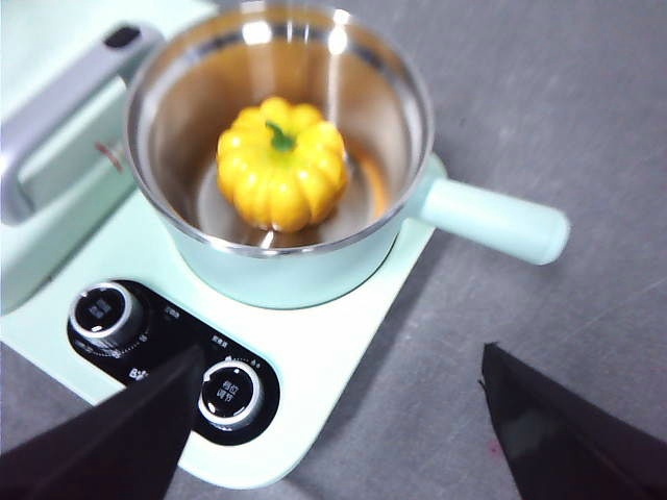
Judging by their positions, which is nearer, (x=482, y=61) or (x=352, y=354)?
(x=352, y=354)

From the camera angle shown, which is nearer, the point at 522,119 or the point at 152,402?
the point at 152,402

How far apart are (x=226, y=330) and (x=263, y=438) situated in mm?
64

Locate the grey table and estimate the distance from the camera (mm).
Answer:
[584, 94], 454 mm

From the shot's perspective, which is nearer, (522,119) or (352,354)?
(352,354)

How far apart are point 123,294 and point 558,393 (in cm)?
23.3

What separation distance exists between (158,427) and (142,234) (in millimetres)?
225

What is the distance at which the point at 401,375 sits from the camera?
32.7cm

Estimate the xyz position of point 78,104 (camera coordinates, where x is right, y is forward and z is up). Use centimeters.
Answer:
(-14.3, 25.7, 7.8)

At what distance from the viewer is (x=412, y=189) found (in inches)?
8.77

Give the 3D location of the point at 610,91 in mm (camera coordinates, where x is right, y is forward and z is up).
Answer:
(260, 458, 153)

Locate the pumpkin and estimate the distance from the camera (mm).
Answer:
(282, 160), 270 mm

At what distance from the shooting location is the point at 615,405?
327 millimetres

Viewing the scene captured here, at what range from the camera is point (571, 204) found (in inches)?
15.66

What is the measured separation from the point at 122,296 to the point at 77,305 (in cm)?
2.3

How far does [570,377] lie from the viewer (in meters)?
0.334

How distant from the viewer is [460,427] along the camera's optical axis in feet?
1.032

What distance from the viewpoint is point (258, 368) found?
26.6 cm

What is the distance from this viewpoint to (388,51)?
0.841 feet
